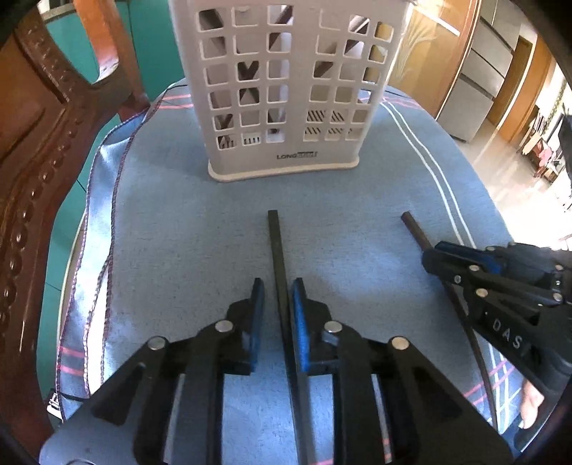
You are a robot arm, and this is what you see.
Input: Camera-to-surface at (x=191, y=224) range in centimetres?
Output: 14.3
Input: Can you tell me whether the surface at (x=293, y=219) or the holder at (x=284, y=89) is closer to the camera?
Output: holder at (x=284, y=89)
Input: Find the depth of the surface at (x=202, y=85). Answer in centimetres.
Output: 10.0
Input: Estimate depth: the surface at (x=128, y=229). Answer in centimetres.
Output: 12.6
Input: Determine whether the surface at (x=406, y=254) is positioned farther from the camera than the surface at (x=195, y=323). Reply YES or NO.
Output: YES
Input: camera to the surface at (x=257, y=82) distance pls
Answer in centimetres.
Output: 10.6
